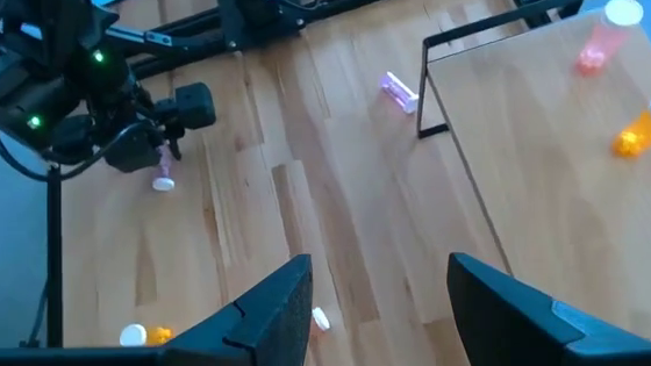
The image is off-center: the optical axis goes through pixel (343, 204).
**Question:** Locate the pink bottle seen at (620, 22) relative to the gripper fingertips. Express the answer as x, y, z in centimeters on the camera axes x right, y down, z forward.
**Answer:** (19.3, -15.6, 17.3)

